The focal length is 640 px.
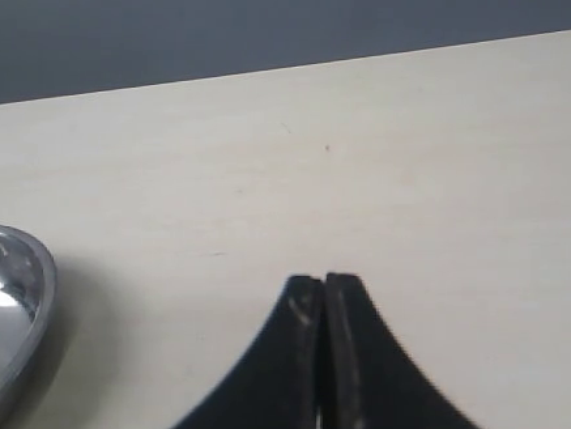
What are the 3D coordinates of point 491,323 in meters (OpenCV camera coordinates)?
(0.104, 0.055, 0.326)

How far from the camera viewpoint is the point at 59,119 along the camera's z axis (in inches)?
24.27

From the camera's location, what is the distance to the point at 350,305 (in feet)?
0.34

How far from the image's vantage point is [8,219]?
19.48 inches

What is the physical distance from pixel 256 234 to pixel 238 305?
0.203 ft

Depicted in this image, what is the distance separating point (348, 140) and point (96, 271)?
0.660 feet

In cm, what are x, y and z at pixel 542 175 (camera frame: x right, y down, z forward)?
(16.8, -2.5, 41.1)

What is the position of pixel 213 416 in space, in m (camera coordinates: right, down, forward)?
(-0.008, 0.022, 0.076)

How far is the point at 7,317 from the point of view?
1.298 ft

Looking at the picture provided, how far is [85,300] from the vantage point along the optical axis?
40.4 cm

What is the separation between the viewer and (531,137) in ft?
1.46

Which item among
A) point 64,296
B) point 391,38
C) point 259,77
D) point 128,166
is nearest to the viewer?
point 64,296

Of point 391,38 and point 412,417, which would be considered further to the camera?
point 391,38

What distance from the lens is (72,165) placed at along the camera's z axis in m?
0.54

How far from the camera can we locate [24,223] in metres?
0.49

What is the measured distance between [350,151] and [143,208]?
15.6cm

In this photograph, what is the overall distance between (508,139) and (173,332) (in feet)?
0.86

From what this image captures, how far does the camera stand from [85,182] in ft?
1.69

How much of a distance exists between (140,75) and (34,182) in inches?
18.33

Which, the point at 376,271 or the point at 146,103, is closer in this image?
the point at 376,271

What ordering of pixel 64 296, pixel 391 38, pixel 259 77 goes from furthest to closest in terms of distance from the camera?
1. pixel 391 38
2. pixel 259 77
3. pixel 64 296

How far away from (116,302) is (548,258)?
0.25 metres

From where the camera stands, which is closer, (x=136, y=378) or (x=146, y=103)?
(x=136, y=378)
